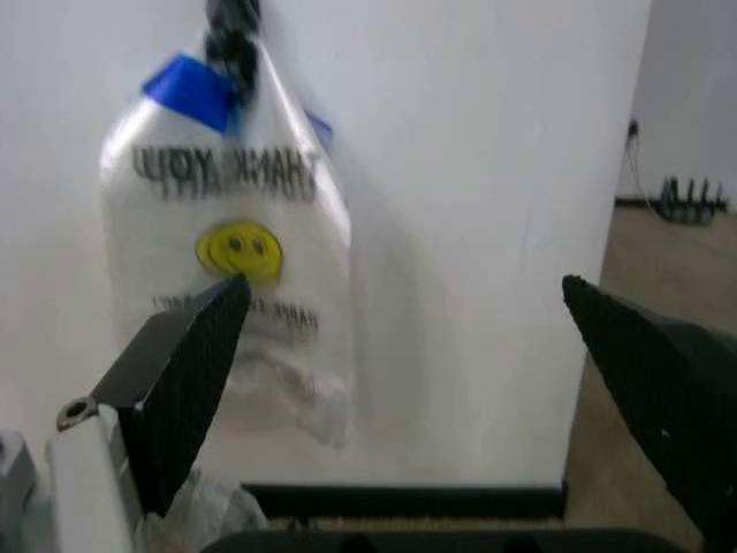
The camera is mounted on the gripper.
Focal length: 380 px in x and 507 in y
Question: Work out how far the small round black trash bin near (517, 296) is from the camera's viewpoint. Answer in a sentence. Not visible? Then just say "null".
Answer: null

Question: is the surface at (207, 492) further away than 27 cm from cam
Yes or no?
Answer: yes

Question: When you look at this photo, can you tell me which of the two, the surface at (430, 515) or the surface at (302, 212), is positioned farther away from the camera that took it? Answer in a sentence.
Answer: Of the pair the surface at (430, 515) and the surface at (302, 212), the one farther out is the surface at (430, 515).

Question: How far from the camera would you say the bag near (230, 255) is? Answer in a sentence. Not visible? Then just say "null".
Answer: The range from the camera to the bag near (230, 255) is 49.7 cm.

